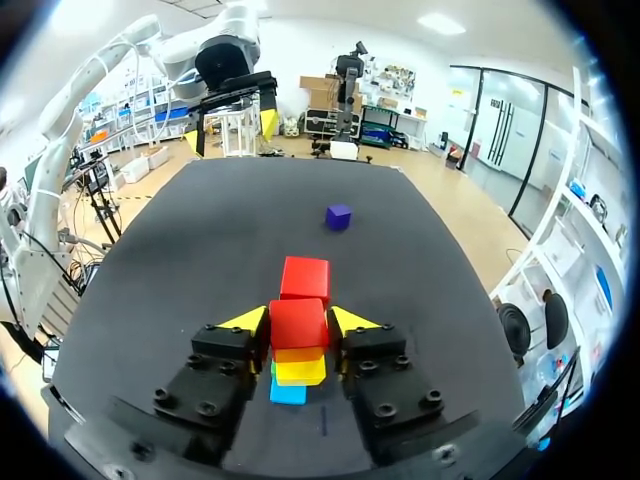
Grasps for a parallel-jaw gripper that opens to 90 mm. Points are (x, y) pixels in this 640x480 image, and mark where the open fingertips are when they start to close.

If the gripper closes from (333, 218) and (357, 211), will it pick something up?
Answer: No

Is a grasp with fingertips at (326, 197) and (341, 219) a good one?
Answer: No

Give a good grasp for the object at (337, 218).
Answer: [[325, 214], [348, 227]]

